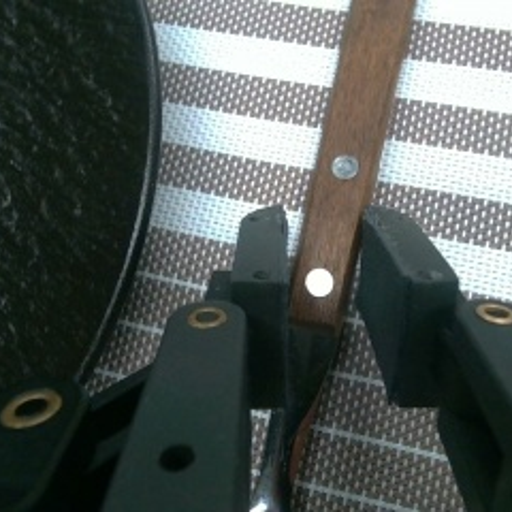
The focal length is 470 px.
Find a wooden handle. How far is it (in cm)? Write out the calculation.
Pixel: (376, 37)
Edge pixels: (319, 155), (377, 168)
Span in the image = √((377 - 319)² + (168 - 155)²) = 59 px
Physical span ≈ 1.3 cm
Depth = focal length × physical span / span in the image = 470 × 1.3 / 59 = 10.4 cm
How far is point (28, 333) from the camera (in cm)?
9.8
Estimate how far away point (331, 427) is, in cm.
10.4
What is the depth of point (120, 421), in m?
0.066
